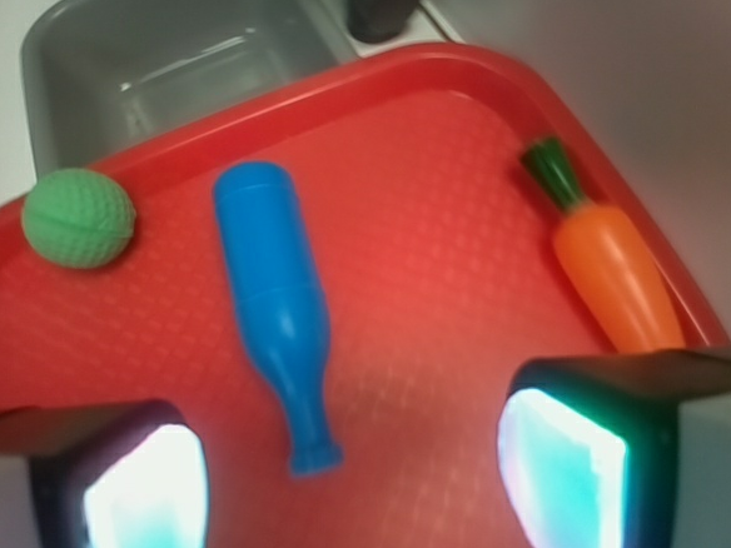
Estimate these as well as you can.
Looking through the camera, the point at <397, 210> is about 17.4 centimeters away.
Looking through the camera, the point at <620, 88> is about 15.6 centimeters away.
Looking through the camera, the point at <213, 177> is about 18.0 centimeters away.
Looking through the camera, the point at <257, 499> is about 13.7 centimeters away.
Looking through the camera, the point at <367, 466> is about 14.0 centimeters away.
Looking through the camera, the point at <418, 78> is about 19.0 centimeters away.
